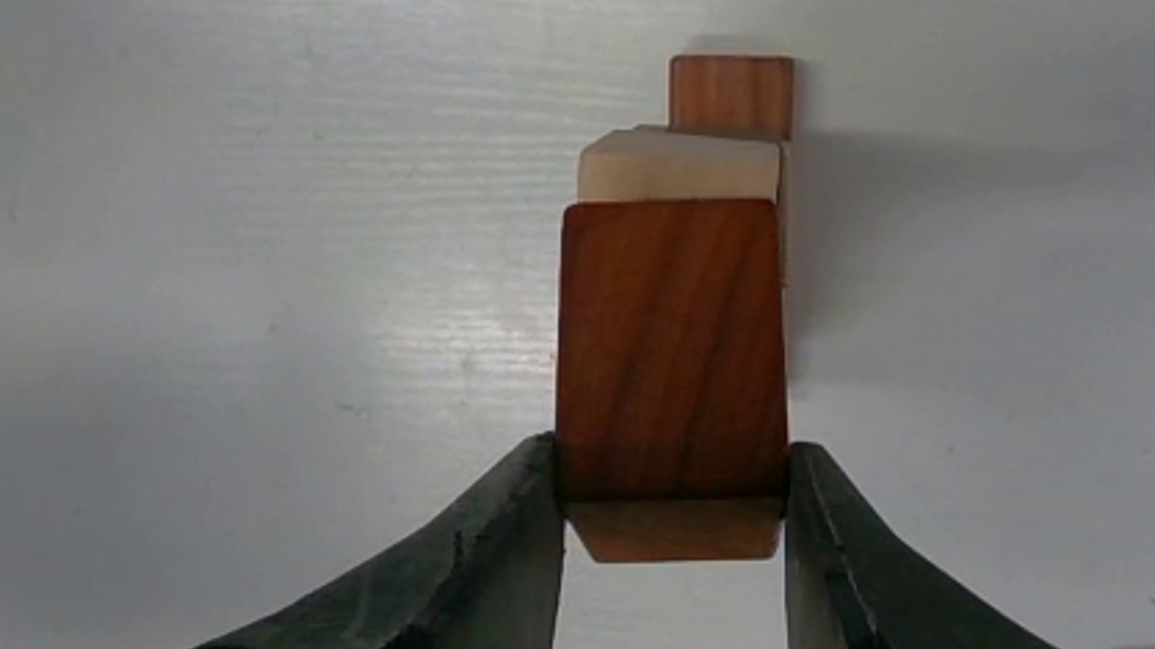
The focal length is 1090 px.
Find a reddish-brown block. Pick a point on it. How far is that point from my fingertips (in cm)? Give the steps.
Where the fingertips would meet: at (674, 469), depth ≈ 14.9 cm
Reddish-brown block: at (670, 354), depth ≈ 14.2 cm
Forward = object depth − fingertip depth = 14.2 − 14.9 = -0.7 cm
Right of the fingertips ≈ 0.0 cm
Down from the fingertips ≈ -1.6 cm
Total distance = √(forward² + right² + down²) = √((-0.7)² + 0.0² + (-1.6)²) = 1.7 cm
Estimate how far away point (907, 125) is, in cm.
27.4
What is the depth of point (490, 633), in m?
0.10
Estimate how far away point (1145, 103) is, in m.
0.27
